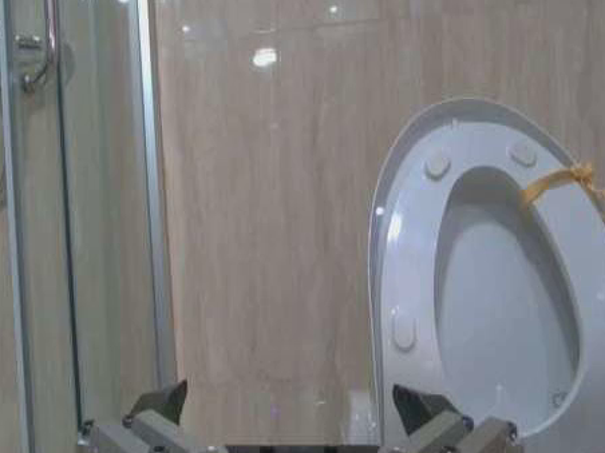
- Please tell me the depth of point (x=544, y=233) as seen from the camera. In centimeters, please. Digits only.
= 65.8
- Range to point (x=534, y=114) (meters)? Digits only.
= 0.980
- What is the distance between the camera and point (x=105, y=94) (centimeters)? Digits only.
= 73.4
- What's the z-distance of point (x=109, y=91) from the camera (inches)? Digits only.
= 29.9
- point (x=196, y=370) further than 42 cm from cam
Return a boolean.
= True
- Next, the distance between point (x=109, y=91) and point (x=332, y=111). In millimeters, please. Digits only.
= 453
